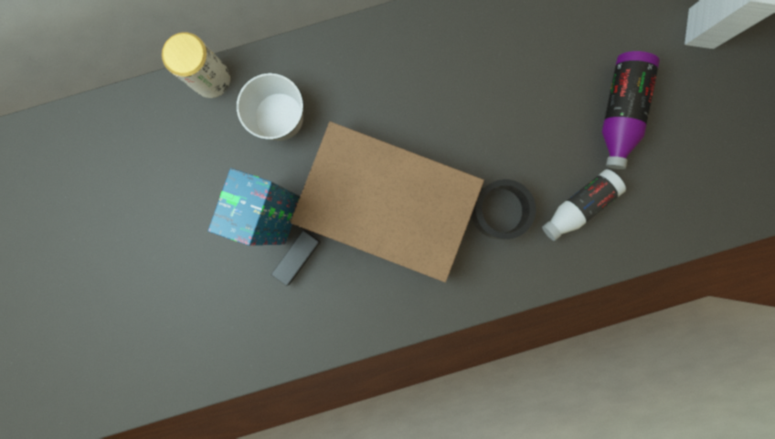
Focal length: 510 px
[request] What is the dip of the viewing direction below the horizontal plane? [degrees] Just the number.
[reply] 87
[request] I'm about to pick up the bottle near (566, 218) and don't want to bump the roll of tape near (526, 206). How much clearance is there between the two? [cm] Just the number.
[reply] 2.3
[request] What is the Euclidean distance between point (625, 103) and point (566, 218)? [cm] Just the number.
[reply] 20.2
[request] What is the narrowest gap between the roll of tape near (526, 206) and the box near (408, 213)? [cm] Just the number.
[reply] 0.4
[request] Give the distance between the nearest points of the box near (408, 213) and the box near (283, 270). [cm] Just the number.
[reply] 0.6
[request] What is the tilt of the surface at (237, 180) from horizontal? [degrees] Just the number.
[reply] 0
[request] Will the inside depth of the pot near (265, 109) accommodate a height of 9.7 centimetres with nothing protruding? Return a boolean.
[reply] false
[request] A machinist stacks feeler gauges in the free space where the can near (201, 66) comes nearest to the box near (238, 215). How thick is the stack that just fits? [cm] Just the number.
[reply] 17.7
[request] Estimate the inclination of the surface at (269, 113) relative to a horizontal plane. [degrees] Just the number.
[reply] 0
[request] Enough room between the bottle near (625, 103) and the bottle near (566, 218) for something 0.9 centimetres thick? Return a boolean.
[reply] false
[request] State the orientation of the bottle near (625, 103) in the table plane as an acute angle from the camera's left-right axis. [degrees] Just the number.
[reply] 77
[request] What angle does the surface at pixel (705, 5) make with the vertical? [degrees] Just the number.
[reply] 0
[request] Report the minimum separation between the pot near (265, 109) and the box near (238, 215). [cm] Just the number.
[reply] 6.8
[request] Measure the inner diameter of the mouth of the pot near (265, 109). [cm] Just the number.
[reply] 9.9
